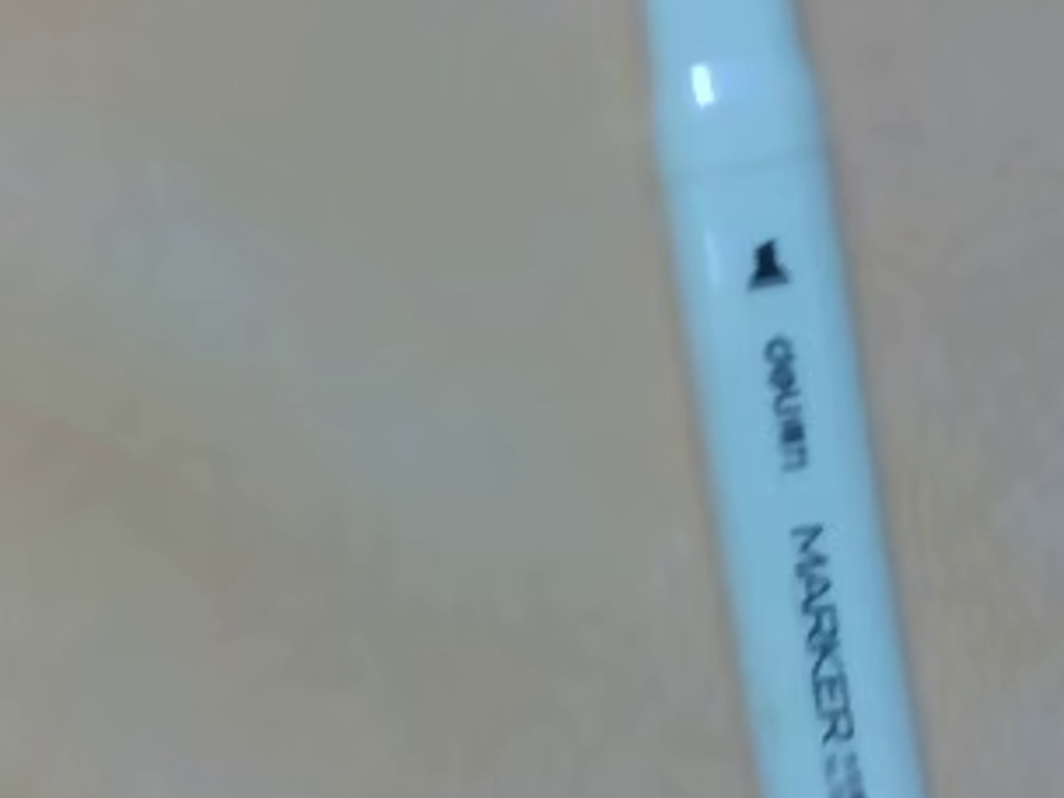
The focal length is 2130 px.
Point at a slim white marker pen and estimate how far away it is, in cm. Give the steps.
Position in the image: (740, 117)
Endpoints: (724, 556), (879, 531)
Apparent size = sqrt((879 - 724)**2 + (556 - 531)**2) = 157 px
Actual size ~ 1.4 cm
Depth = focal length * actual size / apparent size = 2130 * 1.4 / 157 = 19.0 cm
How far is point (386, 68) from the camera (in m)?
0.200
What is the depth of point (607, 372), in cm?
20.5
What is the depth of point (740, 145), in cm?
19.1
